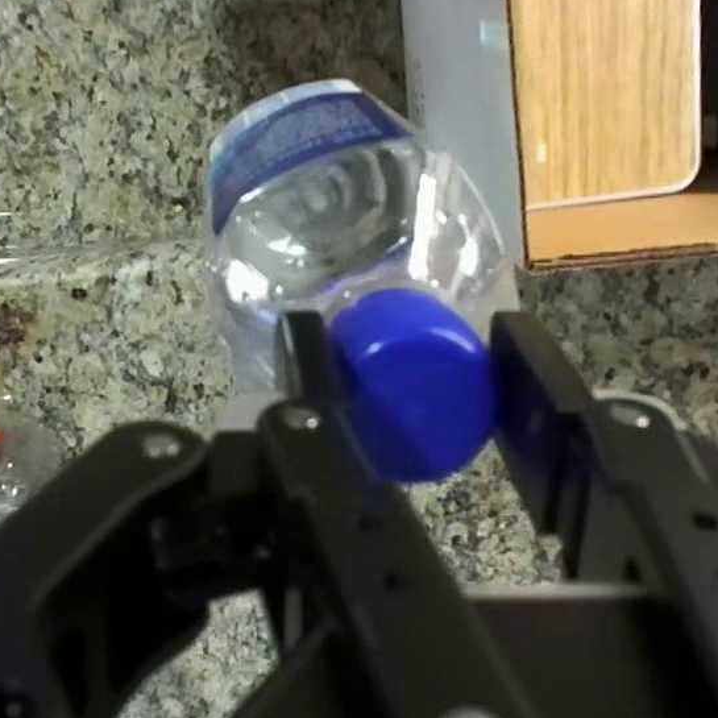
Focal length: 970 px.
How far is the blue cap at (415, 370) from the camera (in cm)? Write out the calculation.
Physical size ≈ 3.2 cm
Edge pixels: (393, 289), (444, 477)
Size in pixels = sqrt((444 - 393)^2 + (477 - 289)^2) = 195 px
Distance = focal length * physical size / size in pixels = 970 * 3.2 / 195 = 15.9 cm
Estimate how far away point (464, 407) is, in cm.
15.5
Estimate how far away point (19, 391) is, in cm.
47.3
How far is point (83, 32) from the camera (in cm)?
54.6
